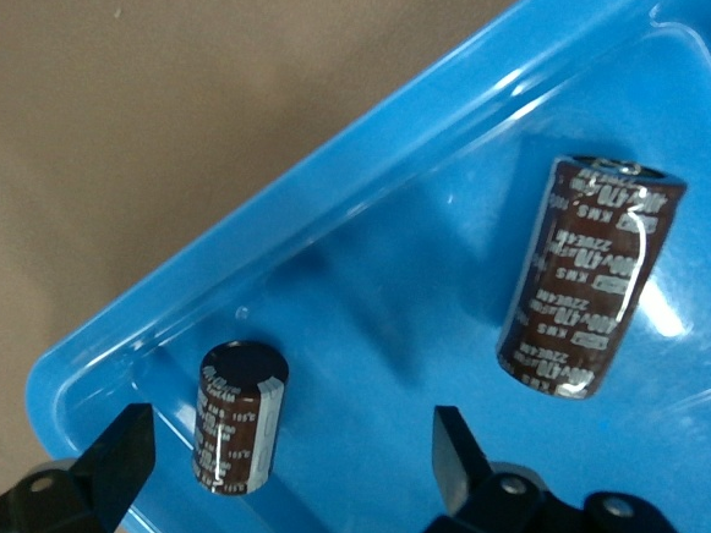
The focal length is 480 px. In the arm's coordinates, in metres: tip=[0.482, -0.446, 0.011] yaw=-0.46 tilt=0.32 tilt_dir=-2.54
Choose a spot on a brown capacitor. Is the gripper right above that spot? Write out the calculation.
Brown capacitor: at (608, 209)
Going straight down, the gripper lands at: (302, 400)
Offset right in the image ≈ 0.081 m
Offset up in the image ≈ 0.086 m
Image right, in the arm's axes = (cos(yaw), sin(yaw)) = (cos(-0.46), sin(-0.46)) = (0.896, -0.444)
Image up, in the arm's axes = (-sin(yaw), cos(yaw)) = (0.444, 0.896)
Move = offset right × image right + offset up × image up = 0.081 × (0.896, -0.444) + 0.086 × (0.444, 0.896) = (0.111, 0.041) m
Target = tip + move = (0.482, -0.446) + (0.111, 0.041) = (0.593, -0.405) m
Distance to move = √(0.111² + 0.041²) = 0.118 m
Lined up (within 0.02 m)? 0.118 ≥ 0.02, so no
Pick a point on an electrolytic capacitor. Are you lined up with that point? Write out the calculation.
Electrolytic capacitor: at (244, 374)
Going straight down, the gripper lands at: (302, 400)
Offset right in the image ≈ -0.014 m
Offset up in the image ≈ 0.024 m
Image right, in the arm's axes = (cos(yaw), sin(yaw)) = (cos(-0.46), sin(-0.46)) = (0.896, -0.444)
Image up, in the arm's axes = (-sin(yaw), cos(yaw)) = (0.444, 0.896)
Move = offset right × image right + offset up × image up = -0.014 × (0.896, -0.444) + 0.024 × (0.444, 0.896) = (-0.002, 0.028) m
Target = tip + move = (0.482, -0.446) + (-0.002, 0.028) = (0.480, -0.418) m
Distance to move = √((-0.002)² + 0.028²) = 0.028 m
Lined up (within 0.02 m)? 0.028 ≥ 0.02, so no
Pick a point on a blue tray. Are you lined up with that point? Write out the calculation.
Blue tray: at (372, 264)
Going straight down, the gripper lands at: (302, 400)
Offset right in the image ≈ 0.025 m
Offset up in the image ≈ 0.057 m
Image right, in the arm's axes = (cos(yaw), sin(yaw)) = (cos(-0.46), sin(-0.46)) = (0.896, -0.444)
Image up, in the arm's axes = (-sin(yaw), cos(yaw)) = (0.444, 0.896)
Move = offset right × image right + offset up × image up = 0.025 × (0.896, -0.444) + 0.057 × (0.444, 0.896) = (0.048, 0.040) m
Target = tip + move = (0.482, -0.446) + (0.048, 0.040) = (0.530, -0.406) m
Distance to move = √(0.048² + 0.040²) = 0.062 m
Lined up (within 0.02 m)? 0.062 ≥ 0.02, so no
